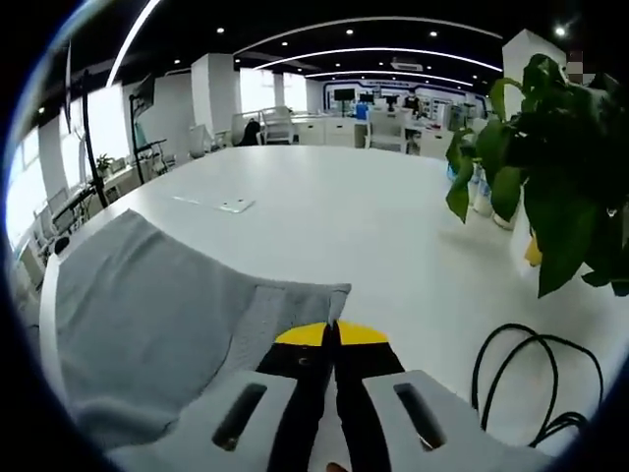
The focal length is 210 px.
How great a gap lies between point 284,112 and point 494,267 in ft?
9.74

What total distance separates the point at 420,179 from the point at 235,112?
15.781 ft

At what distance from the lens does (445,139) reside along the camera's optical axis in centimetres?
185.6

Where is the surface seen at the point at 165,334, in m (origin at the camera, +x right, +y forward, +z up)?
(-0.166, 0.147, -0.109)

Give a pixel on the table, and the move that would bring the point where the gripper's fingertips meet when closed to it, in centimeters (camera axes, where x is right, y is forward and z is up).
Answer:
(373,215), offset (6.8, 20.9, 7.9)

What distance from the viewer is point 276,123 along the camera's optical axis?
260.5cm

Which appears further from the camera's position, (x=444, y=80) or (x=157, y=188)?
(x=444, y=80)

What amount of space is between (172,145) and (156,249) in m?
5.01

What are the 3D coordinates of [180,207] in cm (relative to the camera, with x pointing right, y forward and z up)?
(-34.2, 40.2, 5.2)

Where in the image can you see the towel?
(147,325)

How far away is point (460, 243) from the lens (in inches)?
10.40

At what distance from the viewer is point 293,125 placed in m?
2.61

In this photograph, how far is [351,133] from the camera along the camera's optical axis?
92.51 inches

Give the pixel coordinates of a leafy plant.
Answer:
(550, 166)

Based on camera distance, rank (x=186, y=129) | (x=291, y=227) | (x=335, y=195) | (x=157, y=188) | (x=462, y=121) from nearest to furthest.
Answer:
(x=291, y=227) < (x=335, y=195) < (x=157, y=188) < (x=462, y=121) < (x=186, y=129)

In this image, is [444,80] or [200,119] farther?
[444,80]

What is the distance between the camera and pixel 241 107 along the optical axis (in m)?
4.40

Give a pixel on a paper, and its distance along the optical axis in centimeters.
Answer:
[236, 205], 39.0 centimeters

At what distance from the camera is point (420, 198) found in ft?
1.28

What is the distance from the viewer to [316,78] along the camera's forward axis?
5596mm

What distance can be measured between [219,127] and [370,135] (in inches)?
128.71
